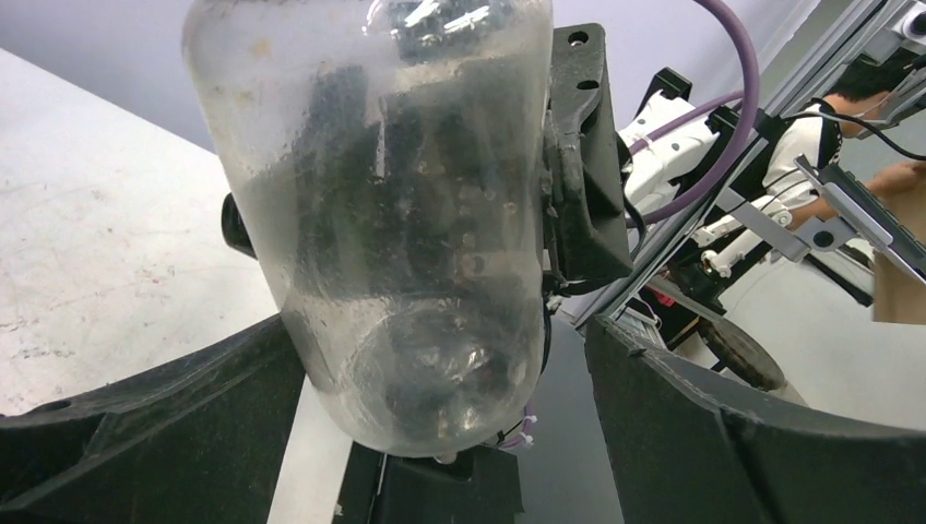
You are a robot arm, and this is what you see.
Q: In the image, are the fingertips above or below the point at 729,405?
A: above
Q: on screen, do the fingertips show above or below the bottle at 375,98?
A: below
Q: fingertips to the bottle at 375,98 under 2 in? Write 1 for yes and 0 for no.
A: 0
